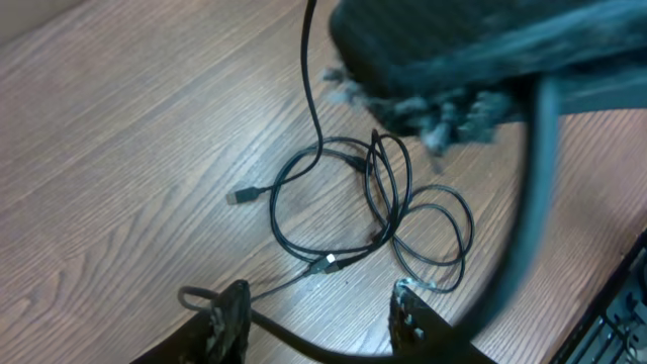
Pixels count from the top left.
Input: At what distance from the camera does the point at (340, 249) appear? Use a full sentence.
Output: Seen from the camera, the point at (340, 249) lies at a depth of 410 mm.
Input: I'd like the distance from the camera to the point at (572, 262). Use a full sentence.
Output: Seen from the camera, the point at (572, 262) lies at a depth of 466 mm.
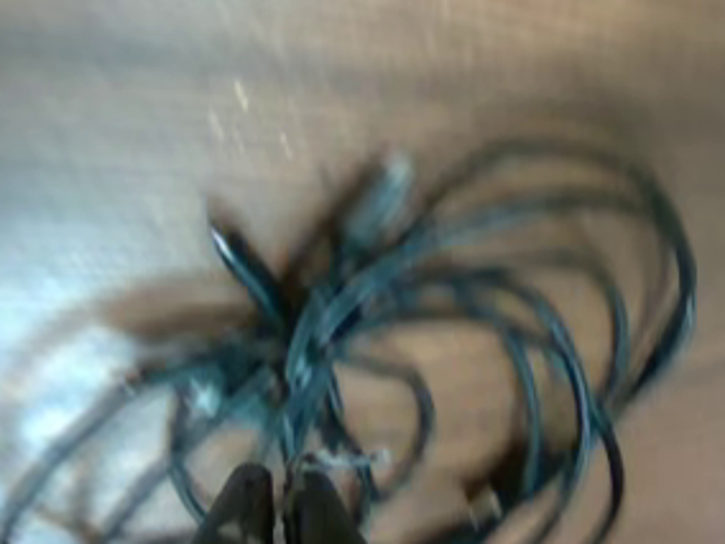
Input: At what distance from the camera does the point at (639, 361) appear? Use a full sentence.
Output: Seen from the camera, the point at (639, 361) lies at a depth of 325 mm.
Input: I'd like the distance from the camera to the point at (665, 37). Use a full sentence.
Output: Seen from the camera, the point at (665, 37) lies at a depth of 251 mm.
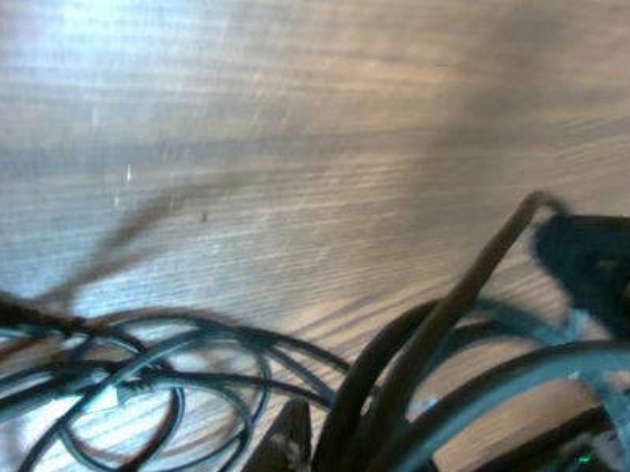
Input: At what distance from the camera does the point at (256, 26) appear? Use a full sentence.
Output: Seen from the camera, the point at (256, 26) lies at a depth of 196 mm.
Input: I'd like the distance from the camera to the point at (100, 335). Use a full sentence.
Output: Seen from the camera, the point at (100, 335) lies at a depth of 214 mm.
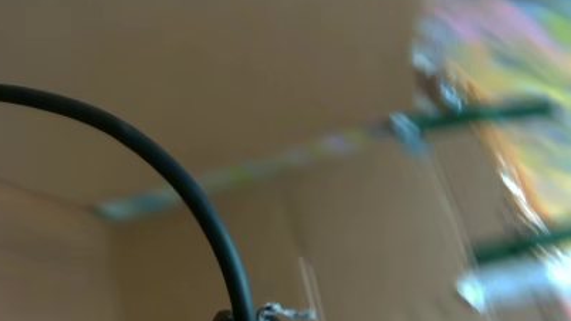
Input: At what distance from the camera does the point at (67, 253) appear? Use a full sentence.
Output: Seen from the camera, the point at (67, 253) lies at a depth of 908 mm.
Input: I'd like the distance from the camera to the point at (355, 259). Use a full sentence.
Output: Seen from the camera, the point at (355, 259) lies at a depth of 942 mm.
